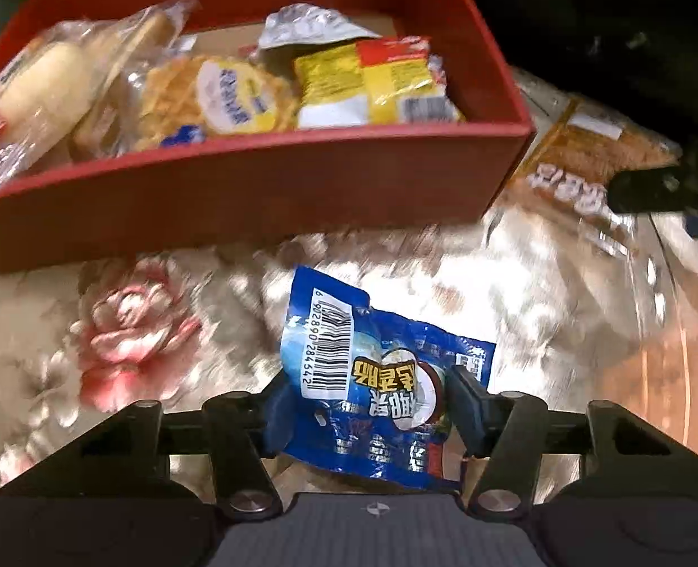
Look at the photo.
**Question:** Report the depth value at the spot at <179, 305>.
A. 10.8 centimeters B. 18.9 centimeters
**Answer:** B

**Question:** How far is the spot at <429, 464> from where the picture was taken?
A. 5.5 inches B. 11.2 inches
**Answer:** A

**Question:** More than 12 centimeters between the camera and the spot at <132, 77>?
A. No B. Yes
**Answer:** B

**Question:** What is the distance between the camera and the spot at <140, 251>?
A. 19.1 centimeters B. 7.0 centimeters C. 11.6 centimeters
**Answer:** A

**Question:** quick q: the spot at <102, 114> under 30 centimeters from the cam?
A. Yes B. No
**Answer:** A

